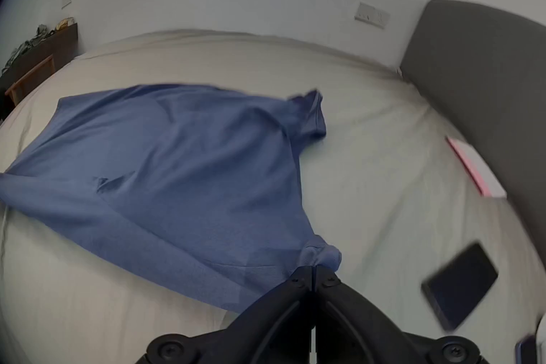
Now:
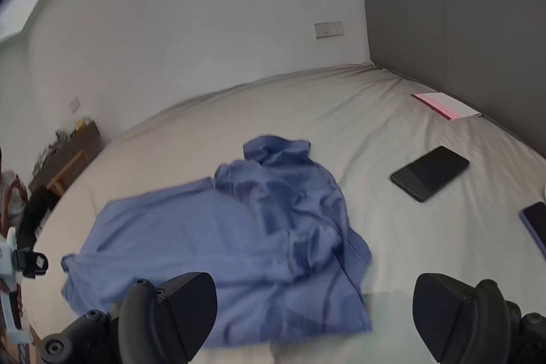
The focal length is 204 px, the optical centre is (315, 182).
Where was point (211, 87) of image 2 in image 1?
[211, 24]
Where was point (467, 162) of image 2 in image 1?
[496, 274]
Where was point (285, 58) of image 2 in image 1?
[308, 25]
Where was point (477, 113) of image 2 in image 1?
[504, 194]
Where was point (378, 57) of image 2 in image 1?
[410, 69]
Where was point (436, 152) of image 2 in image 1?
[473, 251]
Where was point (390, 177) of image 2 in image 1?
[424, 283]
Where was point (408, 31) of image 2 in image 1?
[464, 63]
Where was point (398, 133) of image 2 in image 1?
[435, 199]
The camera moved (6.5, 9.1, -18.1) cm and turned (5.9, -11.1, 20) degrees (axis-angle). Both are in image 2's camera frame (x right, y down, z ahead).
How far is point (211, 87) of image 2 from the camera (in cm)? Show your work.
Match in image 1: (211, 24)
Lens distortion: too large to triangulate
Depth by eye ~ 113.2 cm
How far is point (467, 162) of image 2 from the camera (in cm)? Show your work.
Match in image 1: (496, 274)
Lens distortion: too large to triangulate
Depth by eye ~ 32.3 cm
